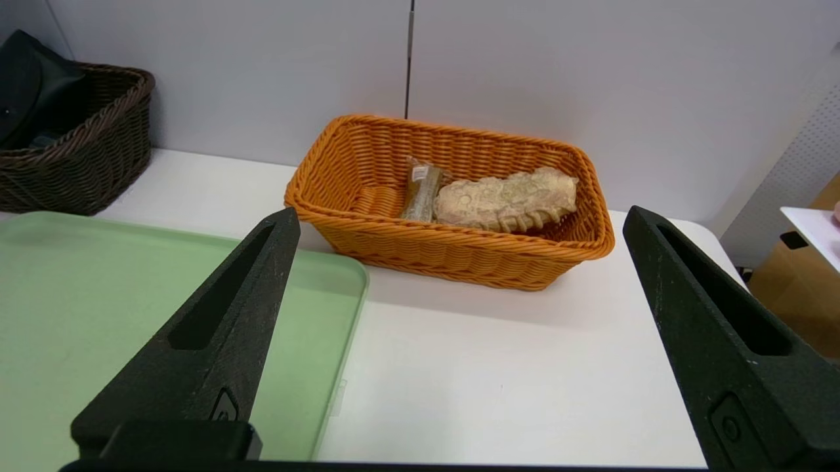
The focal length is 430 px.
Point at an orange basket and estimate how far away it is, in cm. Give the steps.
Pixel: (452, 255)
Endpoints: (289, 182), (611, 225)
Apparent size = √((611 − 289)² + (225 − 182)²) = 325 px
True size ≈ 29.3 cm
Depth = focal length × true size ÷ apparent size = 430 × 29.3 ÷ 325 = 38.8 cm
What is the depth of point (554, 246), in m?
0.351
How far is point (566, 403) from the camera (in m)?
0.347
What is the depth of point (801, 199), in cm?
133.4
